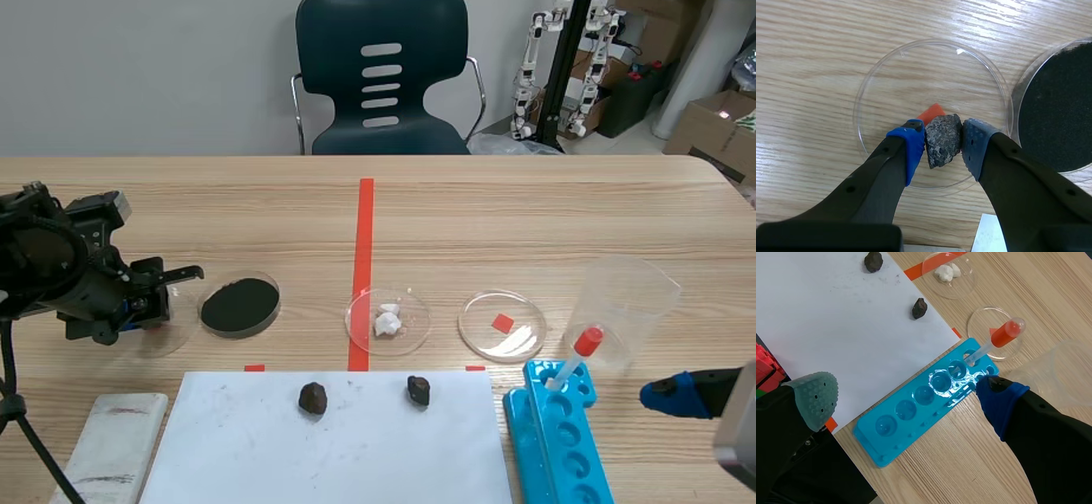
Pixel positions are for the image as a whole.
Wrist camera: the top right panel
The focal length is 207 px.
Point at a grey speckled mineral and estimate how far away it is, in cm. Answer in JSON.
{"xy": [943, 140], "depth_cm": 13.3}
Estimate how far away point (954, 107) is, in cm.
13.0
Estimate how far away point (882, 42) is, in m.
0.116
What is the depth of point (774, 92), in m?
0.117
